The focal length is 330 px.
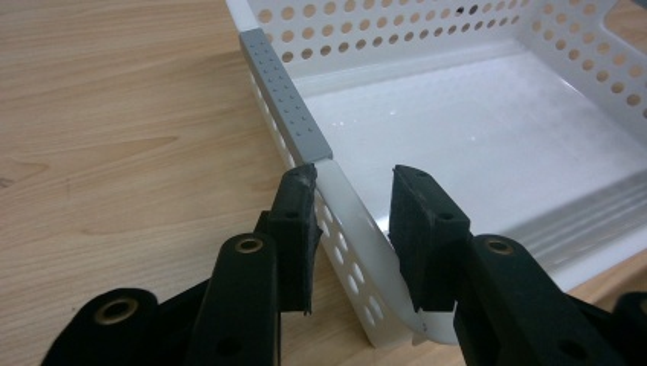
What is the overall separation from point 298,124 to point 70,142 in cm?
16.1

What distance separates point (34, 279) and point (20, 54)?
0.188 metres

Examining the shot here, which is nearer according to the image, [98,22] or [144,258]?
[144,258]

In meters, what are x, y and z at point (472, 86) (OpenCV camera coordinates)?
(0.124, -0.081, 0.274)

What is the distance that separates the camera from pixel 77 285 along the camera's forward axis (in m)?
0.158

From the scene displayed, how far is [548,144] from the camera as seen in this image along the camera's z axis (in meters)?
0.247

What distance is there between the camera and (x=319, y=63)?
25.2cm

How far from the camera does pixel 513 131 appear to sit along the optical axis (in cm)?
25.0

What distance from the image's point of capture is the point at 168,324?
0.203 feet

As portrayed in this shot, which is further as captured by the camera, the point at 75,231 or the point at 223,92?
the point at 223,92

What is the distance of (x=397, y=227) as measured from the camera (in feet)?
0.327

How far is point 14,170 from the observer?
190mm

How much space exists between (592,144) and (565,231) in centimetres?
9.5

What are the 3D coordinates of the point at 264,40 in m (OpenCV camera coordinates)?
(-0.032, -0.077, 0.177)

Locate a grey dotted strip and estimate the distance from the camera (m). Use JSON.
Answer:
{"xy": [286, 98], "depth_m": 0.151}

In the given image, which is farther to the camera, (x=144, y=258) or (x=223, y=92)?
(x=223, y=92)

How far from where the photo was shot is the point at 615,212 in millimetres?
216

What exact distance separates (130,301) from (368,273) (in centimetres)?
6.1
